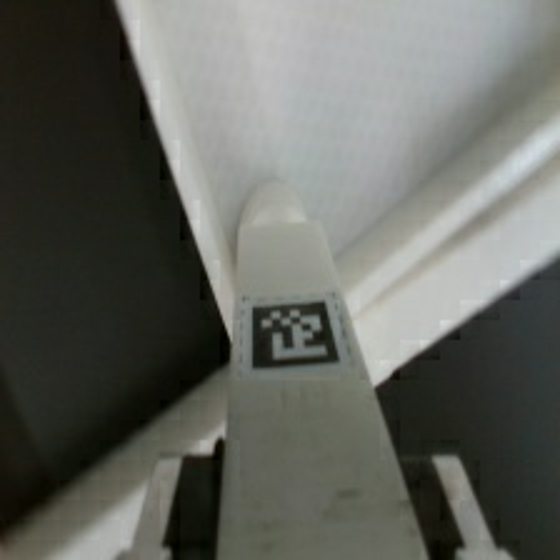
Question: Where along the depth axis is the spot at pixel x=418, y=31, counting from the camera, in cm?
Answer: 17.6 cm.

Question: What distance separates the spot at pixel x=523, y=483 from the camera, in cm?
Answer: 24.1 cm.

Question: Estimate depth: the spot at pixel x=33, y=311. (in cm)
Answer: 18.3 cm.

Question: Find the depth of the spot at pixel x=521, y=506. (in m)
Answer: 0.245 m.

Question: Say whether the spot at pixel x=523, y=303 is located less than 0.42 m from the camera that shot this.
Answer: Yes.

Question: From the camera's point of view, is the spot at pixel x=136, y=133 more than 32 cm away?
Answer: No.

